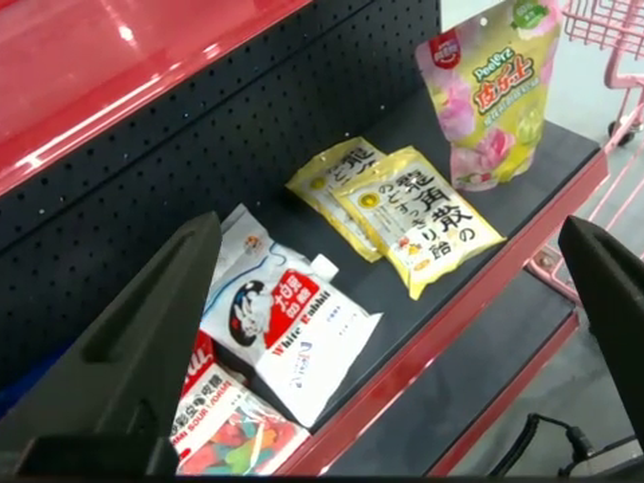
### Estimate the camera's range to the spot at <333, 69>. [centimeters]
Maybe 59 centimeters.

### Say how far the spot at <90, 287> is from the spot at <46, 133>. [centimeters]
~47 centimeters

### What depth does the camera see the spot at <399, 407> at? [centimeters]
The depth is 82 centimeters.

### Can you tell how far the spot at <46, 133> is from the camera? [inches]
5 inches from the camera.

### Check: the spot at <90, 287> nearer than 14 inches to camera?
Nope.

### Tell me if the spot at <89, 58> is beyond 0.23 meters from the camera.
Nope.

